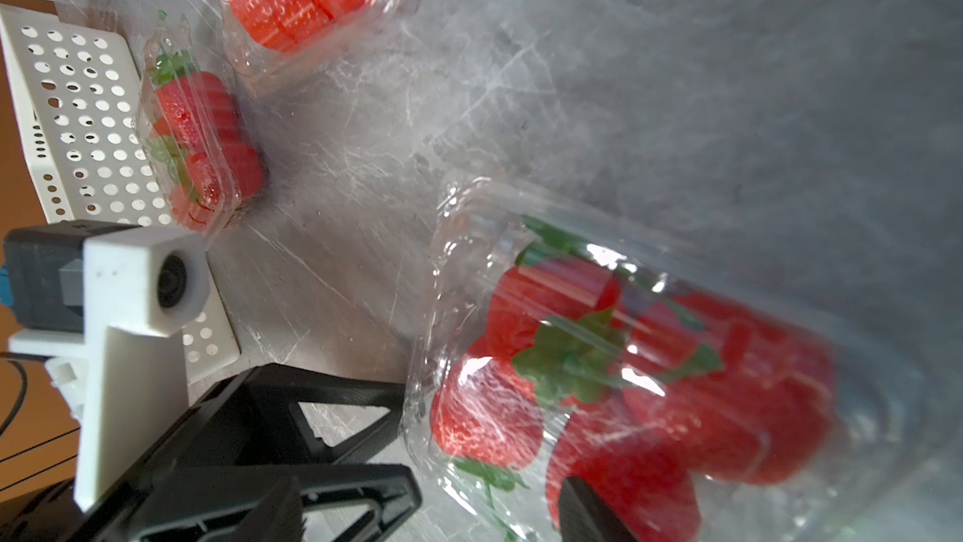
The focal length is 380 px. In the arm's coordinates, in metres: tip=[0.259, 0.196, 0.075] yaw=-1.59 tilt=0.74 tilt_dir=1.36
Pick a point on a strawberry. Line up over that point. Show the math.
Strawberry: at (485, 420)
Where the gripper would land: (501, 430)
Offset right in the picture ≈ -0.006 m
Offset up in the picture ≈ 0.000 m
Picture right, in the arm's axes = (cos(yaw), sin(yaw)) = (cos(-1.59), sin(-1.59)) = (-0.019, -1.000)
Picture up, in the arm's axes = (-sin(yaw), cos(yaw)) = (1.000, -0.019)
Move = offset right * picture right + offset up * picture up = -0.006 * (-0.019, -1.000) + 0.000 * (1.000, -0.019) = (0.000, 0.006) m
New position = tip + move = (0.259, 0.196) + (0.000, 0.006) = (0.259, 0.202) m
Distance to move = sqrt(0.000^2 + 0.006^2) = 0.006 m
Lined up before the move (within 0.02 m)? 0.006 < 0.02, so yes
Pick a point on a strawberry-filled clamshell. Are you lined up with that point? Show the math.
Strawberry-filled clamshell: at (601, 363)
Where the gripper would land: (501, 430)
Offset right in the picture ≈ 0.024 m
Offset up in the picture ≈ 0.029 m
Picture right, in the arm's axes = (cos(yaw), sin(yaw)) = (cos(-1.59), sin(-1.59)) = (-0.019, -1.000)
Picture up, in the arm's axes = (-sin(yaw), cos(yaw)) = (1.000, -0.019)
Move = offset right * picture right + offset up * picture up = 0.024 * (-0.019, -1.000) + 0.029 * (1.000, -0.019) = (0.029, -0.025) m
New position = tip + move = (0.259, 0.196) + (0.029, -0.025) = (0.288, 0.171) m
Distance to move = sqrt(0.029^2 + (-0.025)^2) = 0.038 m
Lined up (within 0.02 m)? 0.038 >= 0.02, so no
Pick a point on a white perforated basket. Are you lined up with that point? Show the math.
White perforated basket: at (72, 74)
Where the gripper would land: (501, 430)
Offset right in the picture ≈ -0.412 m
Offset up in the picture ≈ 0.127 m
Picture right, in the arm's axes = (cos(yaw), sin(yaw)) = (cos(-1.59), sin(-1.59)) = (-0.019, -1.000)
Picture up, in the arm's axes = (-sin(yaw), cos(yaw)) = (1.000, -0.019)
Move = offset right * picture right + offset up * picture up = -0.412 * (-0.019, -1.000) + 0.127 * (1.000, -0.019) = (0.135, 0.410) m
New position = tip + move = (0.259, 0.196) + (0.135, 0.410) = (0.394, 0.606) m
Distance to move = sqrt(0.135^2 + 0.410^2) = 0.432 m
Lined up (within 0.02 m)? 0.432 >= 0.02, so no
